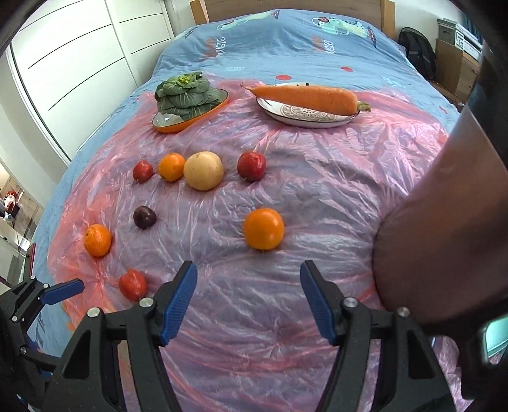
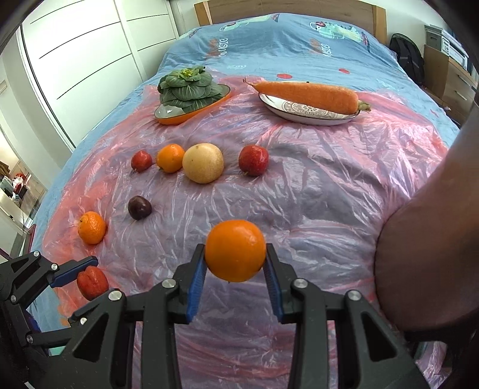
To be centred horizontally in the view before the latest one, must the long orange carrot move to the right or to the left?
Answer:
left
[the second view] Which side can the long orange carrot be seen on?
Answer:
right
